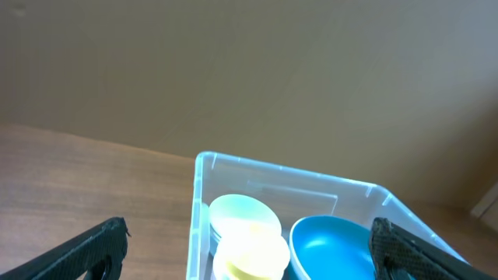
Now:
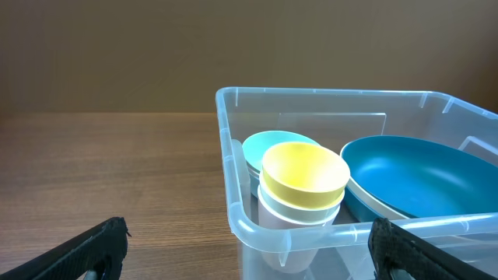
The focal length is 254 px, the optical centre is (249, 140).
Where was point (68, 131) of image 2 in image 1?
[47, 152]
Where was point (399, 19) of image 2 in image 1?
[363, 113]
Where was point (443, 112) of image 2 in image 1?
[383, 204]
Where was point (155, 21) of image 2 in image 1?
[157, 71]
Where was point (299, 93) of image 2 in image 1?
[267, 168]
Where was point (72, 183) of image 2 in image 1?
[42, 211]
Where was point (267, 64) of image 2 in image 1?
[247, 127]
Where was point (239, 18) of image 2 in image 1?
[231, 85]
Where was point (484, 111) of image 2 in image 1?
[410, 213]
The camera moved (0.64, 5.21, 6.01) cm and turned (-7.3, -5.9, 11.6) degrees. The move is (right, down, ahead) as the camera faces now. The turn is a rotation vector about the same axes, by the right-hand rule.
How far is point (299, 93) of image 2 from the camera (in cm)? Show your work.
Match in image 1: (267, 168)
Lens distortion: small
With the camera's turn undone = (267, 168) rotated by (7.3, 5.9, -11.6) degrees = (295, 129)
Parallax in y = 129 - 93 = 36 px
Pixels from centre = 129 - 140 = -11 px
Depth = (focal length * move down - pixels from centre * move ahead) / parallax = (254 * 5.21 - (-11) * 6.01) / 36 = (1323.34 - (-66.11)) / 36 = 1389.45 / 36 = 38.6 cm
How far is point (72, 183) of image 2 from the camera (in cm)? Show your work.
Match in image 1: (42, 211)
Lens distortion: small
With the camera's turn undone = (42, 211) rotated by (7.3, 5.9, -11.6) degrees = (101, 207)
Parallax in x = 101 - 72 = 29 px
Pixels from centre = 101 - 249 = -148 px
Depth = (focal length * move right - pixels from centre * move ahead) / parallax = (254 * 0.64 - (-148) * 6.01) / 29 = (162.56 - (-889.48)) / 29 = 1052.04 / 29 = 36.3 cm
